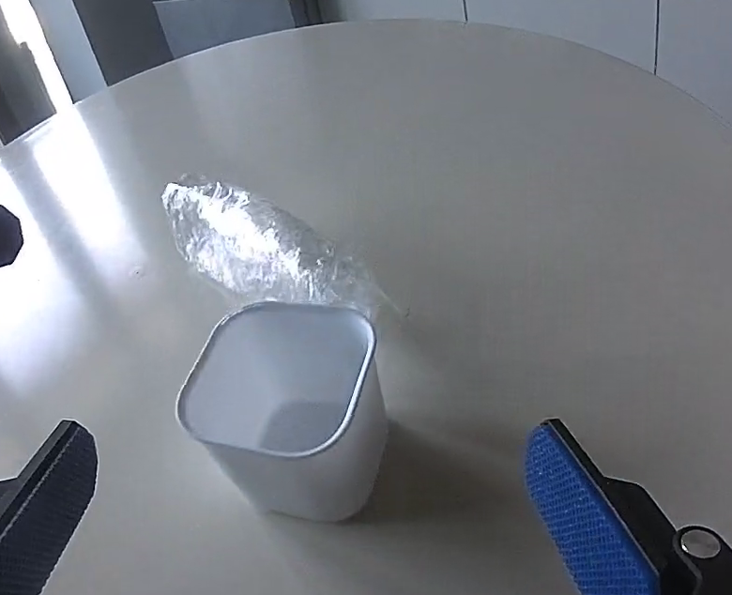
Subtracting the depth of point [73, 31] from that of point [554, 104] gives -108.1 cm.
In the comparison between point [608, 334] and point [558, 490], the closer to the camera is point [558, 490].
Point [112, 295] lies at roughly 32.6 cm from the camera.
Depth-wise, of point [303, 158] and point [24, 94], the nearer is point [303, 158].
